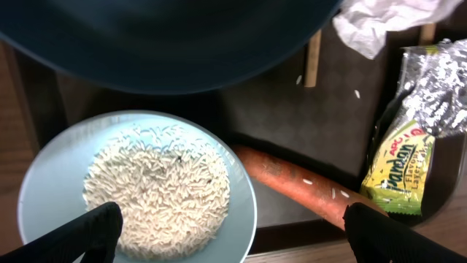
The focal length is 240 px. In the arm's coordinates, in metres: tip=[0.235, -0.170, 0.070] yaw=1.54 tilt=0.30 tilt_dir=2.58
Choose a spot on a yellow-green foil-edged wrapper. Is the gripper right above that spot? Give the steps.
Yellow-green foil-edged wrapper: pixel (392, 185)
Where the gripper would land: (218, 163)
Gap right in the image ≈ 0.136 m
Gap up in the image ≈ -0.024 m
Image right, in the arm's axes = (cos(yaw), sin(yaw)) = (cos(1.54), sin(1.54)) = (0.031, 1.000)
Image up, in the arm's axes = (-sin(yaw), cos(yaw)) = (-1.000, 0.031)
Move = gap right × image right + gap up × image up = 0.136 × (0.031, 1.000) + (-0.024) × (-1.000, 0.031) = (0.028, 0.135) m
Target = tip + move = (0.235, -0.170) + (0.028, 0.135) = (0.263, -0.035) m
Length of the move = √(0.028² + 0.135²) = 0.138 m
Lined up (within 0.02 m)? 0.138 ≥ 0.02, so no
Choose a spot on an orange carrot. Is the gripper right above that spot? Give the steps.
Orange carrot: pixel (317, 192)
Where the gripper would land: (218, 163)
Gap right in the image ≈ 0.067 m
Gap up in the image ≈ -0.021 m
Image right, in the arm's axes = (cos(yaw), sin(yaw)) = (cos(1.54), sin(1.54)) = (0.031, 1.000)
Image up, in the arm's axes = (-sin(yaw), cos(yaw)) = (-1.000, 0.031)
Move = gap right × image right + gap up × image up = 0.067 × (0.031, 1.000) + (-0.021) × (-1.000, 0.031) = (0.023, 0.066) m
Target = tip + move = (0.235, -0.170) + (0.023, 0.066) = (0.258, -0.104) m
Length of the move = √(0.023² + 0.066²) = 0.070 m
Lined up (within 0.02 m)? 0.070 ≥ 0.02, so no
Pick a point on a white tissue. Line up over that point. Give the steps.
White tissue: pixel (368, 17)
Where the gripper would land: (218, 163)
Gap right in the image ≈ 0.092 m
Gap up in the image ≈ 0.093 m
Image right, in the arm's axes = (cos(yaw), sin(yaw)) = (cos(1.54), sin(1.54)) = (0.031, 1.000)
Image up, in the arm's axes = (-sin(yaw), cos(yaw)) = (-1.000, 0.031)
Move = gap right × image right + gap up × image up = 0.092 × (0.031, 1.000) + 0.093 × (-1.000, 0.031) = (-0.090, 0.095) m
Target = tip + move = (0.235, -0.170) + (-0.090, 0.095) = (0.145, -0.075) m
Length of the move = √((-0.090)² + 0.095²) = 0.131 m
Lined up already (within 0.02 m)? 0.131 ≥ 0.02, so no
